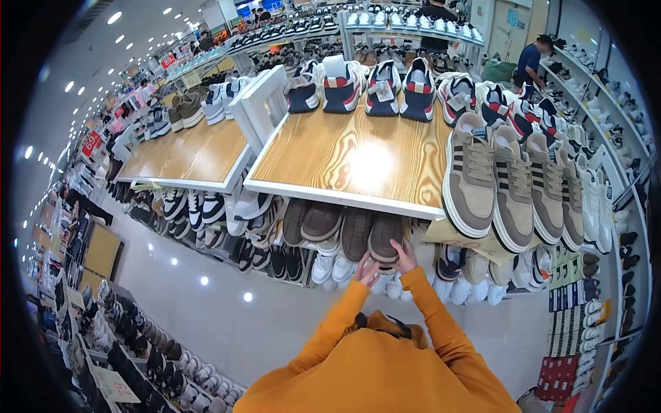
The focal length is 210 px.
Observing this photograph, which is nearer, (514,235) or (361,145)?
(514,235)

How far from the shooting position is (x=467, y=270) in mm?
612

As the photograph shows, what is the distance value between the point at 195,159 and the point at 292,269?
736 millimetres

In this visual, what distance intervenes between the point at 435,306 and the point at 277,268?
868 millimetres

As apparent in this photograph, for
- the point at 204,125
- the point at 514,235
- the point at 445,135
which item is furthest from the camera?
the point at 204,125

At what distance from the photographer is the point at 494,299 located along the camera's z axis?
80.9cm

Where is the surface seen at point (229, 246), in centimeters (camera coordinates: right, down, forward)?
(-62.3, 17.3, 107.1)

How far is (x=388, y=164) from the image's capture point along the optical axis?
1.460 ft

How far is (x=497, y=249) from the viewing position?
17.91 inches

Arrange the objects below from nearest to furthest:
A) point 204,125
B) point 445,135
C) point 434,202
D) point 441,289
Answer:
point 434,202
point 445,135
point 204,125
point 441,289

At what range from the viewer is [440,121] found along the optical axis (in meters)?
0.49

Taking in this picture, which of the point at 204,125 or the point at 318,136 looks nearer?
the point at 318,136

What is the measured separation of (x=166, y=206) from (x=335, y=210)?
0.78m

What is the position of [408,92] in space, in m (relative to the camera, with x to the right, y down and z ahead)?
(0.181, -0.322, 0.466)

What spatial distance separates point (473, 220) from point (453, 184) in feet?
0.27

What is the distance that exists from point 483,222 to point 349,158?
0.31 m

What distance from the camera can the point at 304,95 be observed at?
527 mm

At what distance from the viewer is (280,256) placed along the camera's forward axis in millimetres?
1082

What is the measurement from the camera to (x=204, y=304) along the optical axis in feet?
7.23

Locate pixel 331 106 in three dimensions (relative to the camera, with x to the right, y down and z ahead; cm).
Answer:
(-2.2, -29.9, 52.7)

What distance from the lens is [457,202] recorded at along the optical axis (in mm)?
335

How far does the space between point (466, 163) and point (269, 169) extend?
43.0 centimetres

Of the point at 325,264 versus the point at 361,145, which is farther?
the point at 325,264
